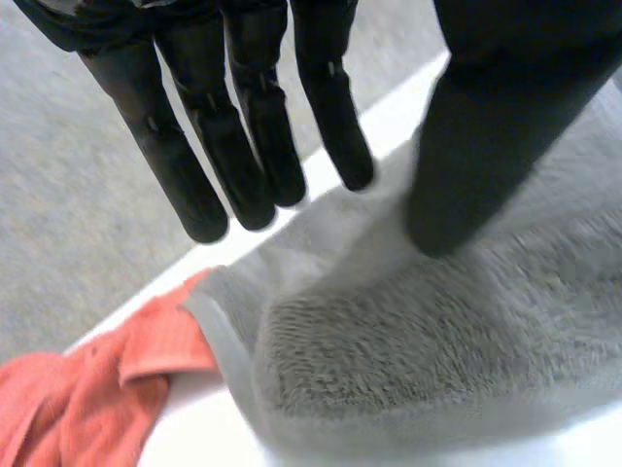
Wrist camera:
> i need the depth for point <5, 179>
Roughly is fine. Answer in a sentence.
Point <5, 179> is at a depth of 518 mm.
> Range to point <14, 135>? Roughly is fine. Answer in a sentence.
From where the picture was taken, point <14, 135> is about 518 mm away.
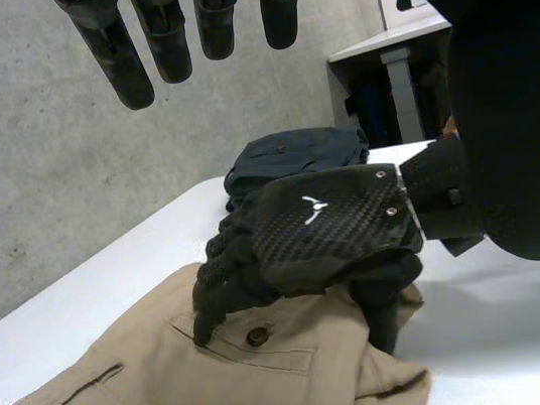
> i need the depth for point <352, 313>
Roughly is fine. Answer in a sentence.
Point <352, 313> is at a depth of 229 mm.
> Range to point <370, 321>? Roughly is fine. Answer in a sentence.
From where the picture was taken, point <370, 321> is about 233 mm away.
